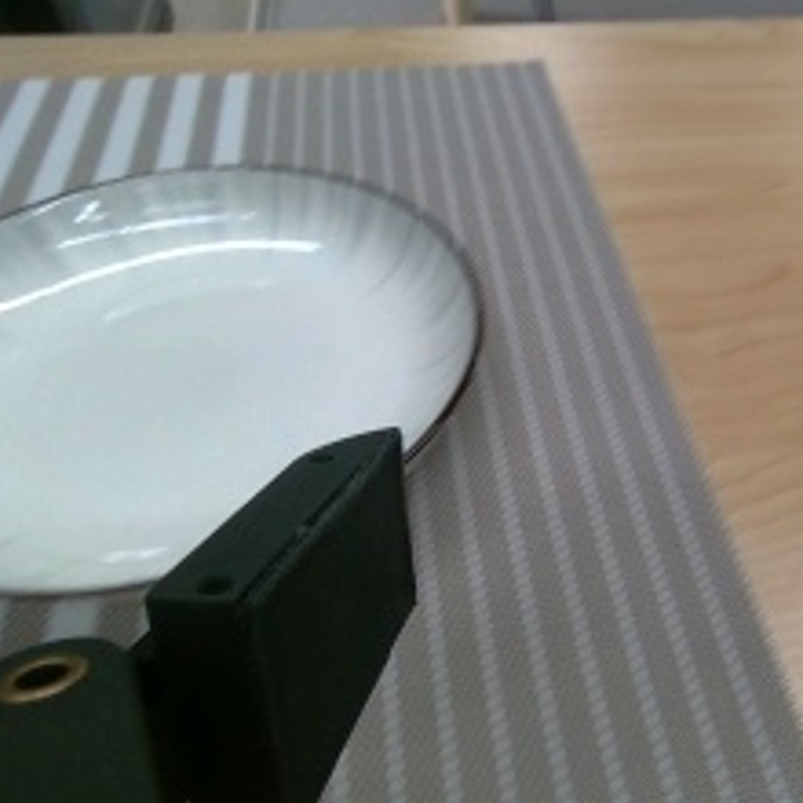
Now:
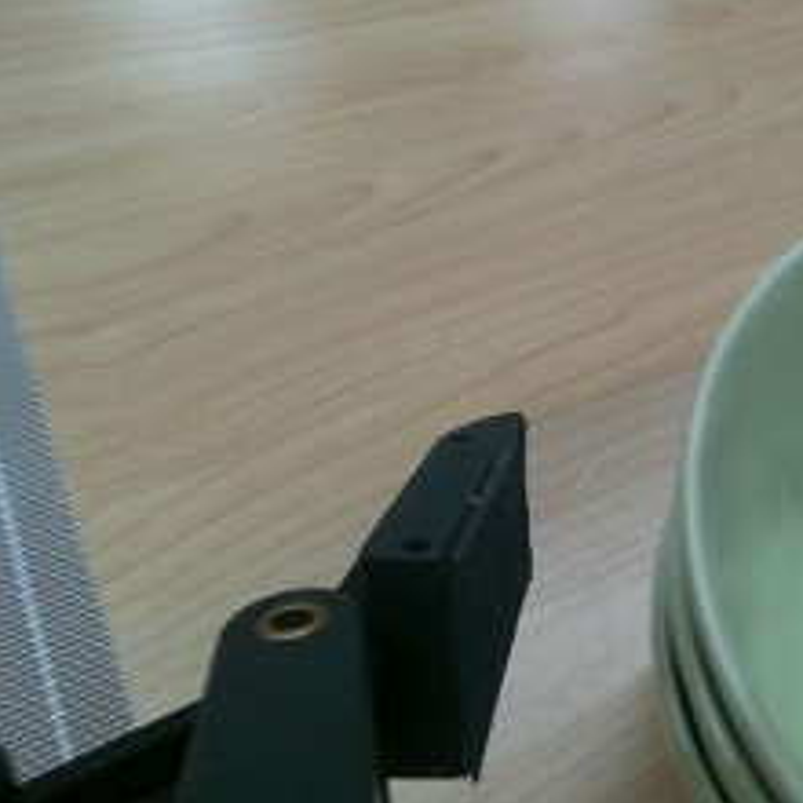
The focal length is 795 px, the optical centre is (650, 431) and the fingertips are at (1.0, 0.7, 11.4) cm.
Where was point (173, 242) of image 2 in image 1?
[740, 277]
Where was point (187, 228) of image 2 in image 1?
[749, 268]
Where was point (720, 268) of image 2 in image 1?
out of view
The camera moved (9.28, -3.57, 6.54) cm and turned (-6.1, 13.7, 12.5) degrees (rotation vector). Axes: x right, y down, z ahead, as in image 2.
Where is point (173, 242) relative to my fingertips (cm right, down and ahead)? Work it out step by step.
Match in image 1: (740, 277)
Lens distortion: small
With the camera's turn undone = (740, 277) rotated by (6.1, -13.7, -12.5) degrees = (504, 190)
Disparity in x = 504 − 173 = 331 px
Pixels from centre = 504 − 650 = -146 px
Depth = (focal length × move right − pixels from centre × move ahead) ÷ disparity = (795 × 9.28 − (-146) × 6.54) ÷ 331 = (7377.6 − (-954.84)) ÷ 331 = 8332.44 ÷ 331 = 25.2 cm
Right of the camera ≈ -15.3 cm
Down from the camera ≈ -6.0 cm
Offset = (right, down, depth) − fingertips = (-15.3, -6.0, 25.2) − (1.0, 0.7, 11.4) = (-16.3, -6.7, 13.8) cm
Between the fingers? no
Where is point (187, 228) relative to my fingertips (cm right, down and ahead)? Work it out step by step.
Match in image 1: (749, 268)
Lens distortion: small
With the camera's turn undone = (749, 268) rotated by (6.1, -13.7, -12.5) degrees = (511, 180)
Disparity in x = 511 − 187 = 324 px
Pixels from centre = 511 − 650 = -139 px
Depth = (focal length × move right − pixels from centre × move ahead) ÷ disparity = (795 × 9.28 − (-139) × 6.54) ÷ 324 = (7377.6 − (-909.06)) ÷ 324 = 8286.66 ÷ 324 = 25.6 cm
Right of the camera = (x − centre x) × depth ÷ focal length = (187 − 650) × 25.6 ÷ 795 = -14.9 cm
Down from the camera = (y − centre y) × depth ÷ focal length = (228 − 431) × 25.6 ÷ 795 = -6.5 cm
Offset = (right, down, depth) − fingertips = (-14.9, -6.5, 25.6) − (1.0, 0.7, 11.4) = (-15.9, -7.2, 14.2) cm
Between the fingers? no
